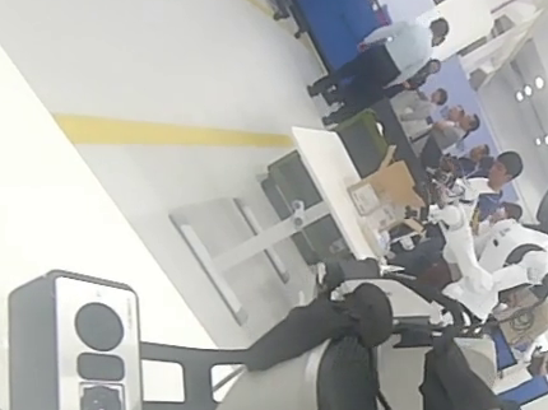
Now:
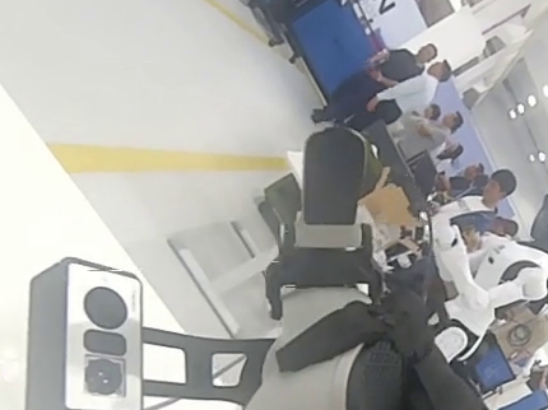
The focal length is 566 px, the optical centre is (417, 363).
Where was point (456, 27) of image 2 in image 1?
[465, 4]
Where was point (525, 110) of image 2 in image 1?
[532, 92]
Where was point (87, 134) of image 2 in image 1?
[88, 105]
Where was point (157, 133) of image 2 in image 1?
[159, 106]
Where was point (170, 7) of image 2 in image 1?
out of view
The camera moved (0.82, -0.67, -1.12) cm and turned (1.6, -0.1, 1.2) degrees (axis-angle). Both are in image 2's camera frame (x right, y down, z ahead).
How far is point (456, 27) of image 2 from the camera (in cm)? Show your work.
Match in image 1: (465, 4)
Lens distortion: small
Without the rotation = (465, 4) rotated by (-1.6, 0.1, -1.2) degrees = (458, 25)
Parallax in x = 458 - 456 = 2 px, too small to triangulate
Estimated depth: about 650.8 cm
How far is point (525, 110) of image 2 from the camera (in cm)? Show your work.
Match in image 1: (532, 92)
Lens distortion: small
Without the rotation = (532, 92) rotated by (-1.6, 0.1, -1.2) degrees = (526, 109)
Parallax in x = 526 - 525 = 1 px, too small to triangulate
Estimated depth: about 699.4 cm
